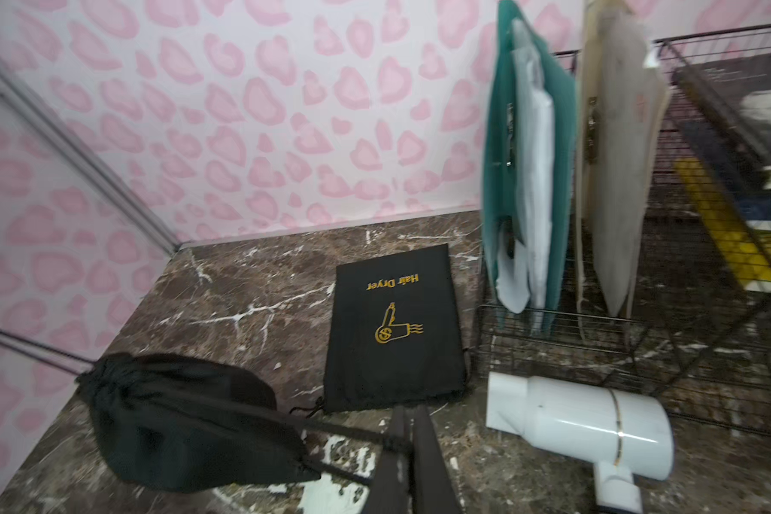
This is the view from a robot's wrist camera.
In this photo, which way should my eyes move to go from the black pouch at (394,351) to the white hair dryer, left or right? -> right
If someone denied that the white hair dryer is nearer the camera than the black pouch, would they be right or wrong? -> wrong
To move the view from the white hair dryer over to the black pouch, should the camera pan left or right? -> left
